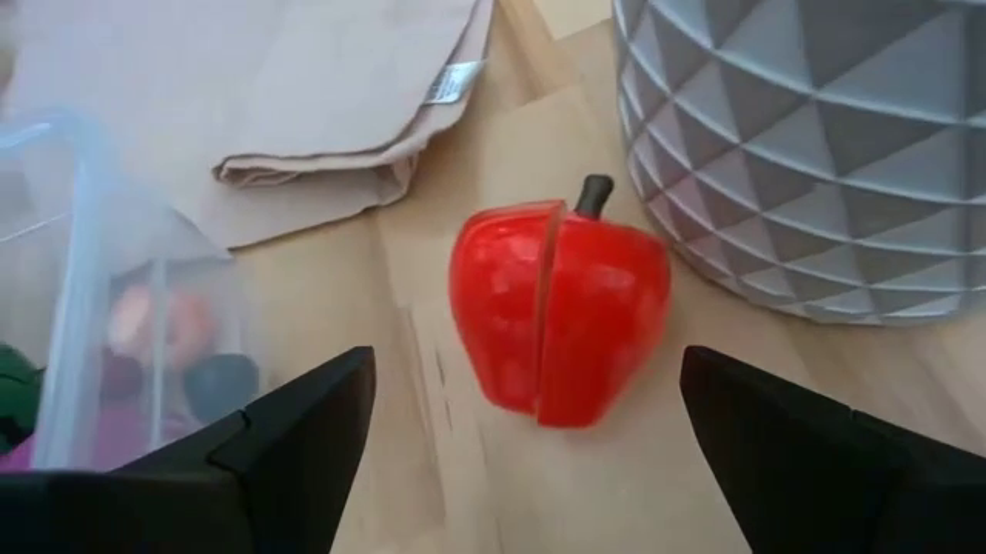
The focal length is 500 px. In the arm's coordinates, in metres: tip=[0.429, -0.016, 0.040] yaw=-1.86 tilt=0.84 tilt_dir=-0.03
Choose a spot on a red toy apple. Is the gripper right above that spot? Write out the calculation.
Red toy apple: pixel (560, 276)
Spot straight below the gripper: (542, 376)
Offset right in the picture ≈ 0.007 m
Offset up in the picture ≈ 0.018 m
Picture right, in the arm's axes = (cos(yaw), sin(yaw)) = (cos(-1.86), sin(-1.86)) = (-0.285, -0.958)
Picture up, in the arm's axes = (-sin(yaw), cos(yaw)) = (0.958, -0.285)
Move = offset right × picture right + offset up × picture up = 0.007 × (-0.285, -0.958) + 0.018 × (0.958, -0.285) = (0.015, -0.012) m
Target = tip + move = (0.429, -0.016) + (0.015, -0.012) = (0.444, -0.028) m
Distance to move = √(0.015² + (-0.012)²) = 0.019 m
Lined up (within 0.02 m)? 0.019 < 0.02, so yes
